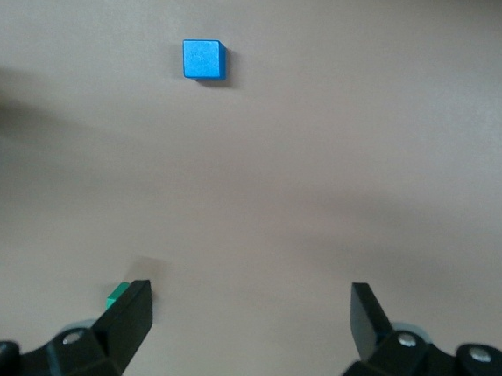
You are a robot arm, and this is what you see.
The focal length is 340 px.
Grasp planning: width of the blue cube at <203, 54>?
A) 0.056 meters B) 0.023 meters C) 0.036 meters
A)
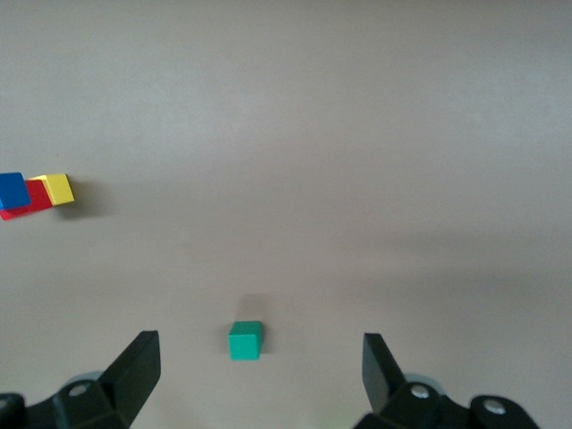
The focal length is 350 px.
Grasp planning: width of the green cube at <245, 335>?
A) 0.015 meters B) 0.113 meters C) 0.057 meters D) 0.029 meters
C)
